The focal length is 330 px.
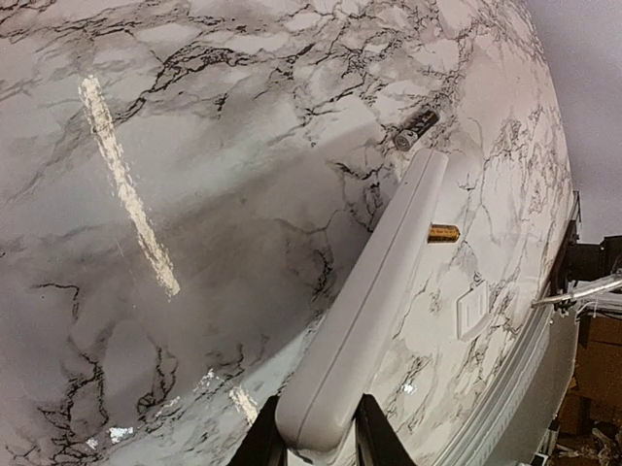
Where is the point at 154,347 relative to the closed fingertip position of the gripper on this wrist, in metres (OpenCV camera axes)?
(-0.058, -0.016, 0.008)

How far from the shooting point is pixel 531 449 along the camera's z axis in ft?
1.54

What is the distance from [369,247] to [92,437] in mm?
119

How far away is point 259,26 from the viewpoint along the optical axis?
0.392 feet

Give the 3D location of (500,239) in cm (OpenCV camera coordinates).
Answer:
(16.1, 0.0, 25.9)

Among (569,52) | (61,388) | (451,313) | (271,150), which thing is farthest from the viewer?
(569,52)

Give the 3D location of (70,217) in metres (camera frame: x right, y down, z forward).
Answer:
(-0.078, -0.007, 0.084)

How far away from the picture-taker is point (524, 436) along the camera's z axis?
1.325 ft

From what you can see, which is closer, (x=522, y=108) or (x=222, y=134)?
(x=222, y=134)

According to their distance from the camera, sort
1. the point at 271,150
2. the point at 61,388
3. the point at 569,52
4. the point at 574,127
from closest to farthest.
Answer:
the point at 61,388 < the point at 271,150 < the point at 569,52 < the point at 574,127

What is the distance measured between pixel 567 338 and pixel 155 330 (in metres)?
0.75

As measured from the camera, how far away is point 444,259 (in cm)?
20.2

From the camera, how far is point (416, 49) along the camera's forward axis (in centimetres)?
18.5

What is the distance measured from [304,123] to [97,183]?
8.6 centimetres

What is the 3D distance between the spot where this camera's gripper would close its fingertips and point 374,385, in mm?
85

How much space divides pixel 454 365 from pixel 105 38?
27.9cm

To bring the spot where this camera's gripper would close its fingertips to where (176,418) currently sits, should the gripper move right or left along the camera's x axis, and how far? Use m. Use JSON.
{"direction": "left", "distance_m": 0.055}

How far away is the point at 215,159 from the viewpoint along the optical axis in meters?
0.11

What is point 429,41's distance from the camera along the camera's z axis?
0.19m

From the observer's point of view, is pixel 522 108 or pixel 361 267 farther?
pixel 522 108

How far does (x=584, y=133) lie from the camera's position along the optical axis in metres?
0.47

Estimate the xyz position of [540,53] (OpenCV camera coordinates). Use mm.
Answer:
(386, -321, 413)

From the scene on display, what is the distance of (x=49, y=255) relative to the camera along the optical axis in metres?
0.08

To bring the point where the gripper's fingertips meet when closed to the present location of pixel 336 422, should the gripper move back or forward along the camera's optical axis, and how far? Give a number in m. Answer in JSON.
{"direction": "back", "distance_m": 0.031}

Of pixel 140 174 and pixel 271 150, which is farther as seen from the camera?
pixel 271 150

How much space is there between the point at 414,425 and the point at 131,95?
0.799 feet

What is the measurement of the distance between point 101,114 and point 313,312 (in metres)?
0.12
